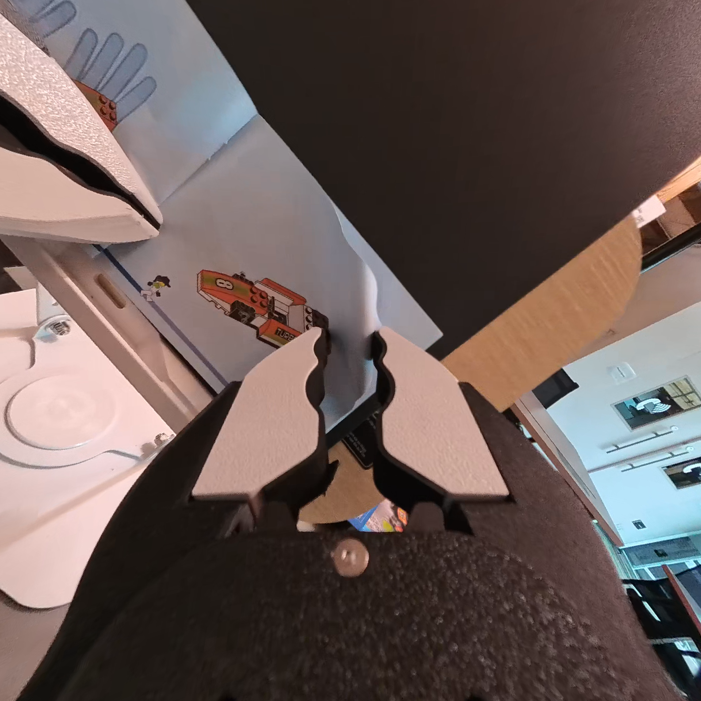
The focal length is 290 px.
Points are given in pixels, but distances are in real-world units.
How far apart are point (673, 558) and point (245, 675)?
695.8cm

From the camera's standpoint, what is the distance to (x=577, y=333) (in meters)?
0.140

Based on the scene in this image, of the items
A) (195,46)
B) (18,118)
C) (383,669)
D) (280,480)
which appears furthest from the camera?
(195,46)

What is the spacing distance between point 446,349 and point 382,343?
0.042m

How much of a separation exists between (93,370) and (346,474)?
25.9cm

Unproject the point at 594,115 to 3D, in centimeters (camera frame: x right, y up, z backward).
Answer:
(10.8, 10.4, -13.0)

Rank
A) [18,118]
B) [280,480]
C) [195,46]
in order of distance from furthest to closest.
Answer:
[195,46]
[18,118]
[280,480]

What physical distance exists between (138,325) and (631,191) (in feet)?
0.763

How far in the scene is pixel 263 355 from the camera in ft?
0.459

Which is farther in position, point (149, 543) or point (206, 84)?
point (206, 84)

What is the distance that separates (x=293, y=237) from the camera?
0.441 ft

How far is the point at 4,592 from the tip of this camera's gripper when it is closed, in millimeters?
254

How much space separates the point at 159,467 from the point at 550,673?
78 mm

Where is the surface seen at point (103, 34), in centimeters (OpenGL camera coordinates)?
(-10.0, 12.8, -11.9)

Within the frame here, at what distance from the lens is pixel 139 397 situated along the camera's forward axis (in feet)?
0.911

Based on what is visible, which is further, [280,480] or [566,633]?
[280,480]

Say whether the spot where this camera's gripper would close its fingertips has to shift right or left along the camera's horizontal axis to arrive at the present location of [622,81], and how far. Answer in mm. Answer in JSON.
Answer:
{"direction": "right", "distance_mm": 120}

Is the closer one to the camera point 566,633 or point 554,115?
point 566,633

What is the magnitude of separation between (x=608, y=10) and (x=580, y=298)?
0.403 feet

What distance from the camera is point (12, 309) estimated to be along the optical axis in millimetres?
248

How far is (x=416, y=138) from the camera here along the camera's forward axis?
131mm

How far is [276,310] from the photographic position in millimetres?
138

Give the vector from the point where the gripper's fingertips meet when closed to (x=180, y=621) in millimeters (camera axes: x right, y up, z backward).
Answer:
(-25, -47, 102)

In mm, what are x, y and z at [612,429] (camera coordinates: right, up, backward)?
(3616, -1093, -4066)

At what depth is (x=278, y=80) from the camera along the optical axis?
128 mm

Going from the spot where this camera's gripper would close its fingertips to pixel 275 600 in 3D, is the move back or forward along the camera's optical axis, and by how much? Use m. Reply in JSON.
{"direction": "back", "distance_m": 0.100}

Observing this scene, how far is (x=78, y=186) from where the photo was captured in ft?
0.340
